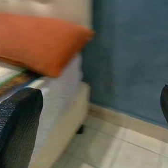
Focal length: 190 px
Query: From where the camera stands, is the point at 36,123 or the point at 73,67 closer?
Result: point at 36,123
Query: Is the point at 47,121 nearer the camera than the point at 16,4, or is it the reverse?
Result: point at 47,121
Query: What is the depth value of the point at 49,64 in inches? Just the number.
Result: 23.2
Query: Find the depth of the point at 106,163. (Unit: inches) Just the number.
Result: 35.3
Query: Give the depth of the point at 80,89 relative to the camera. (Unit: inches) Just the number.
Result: 33.2
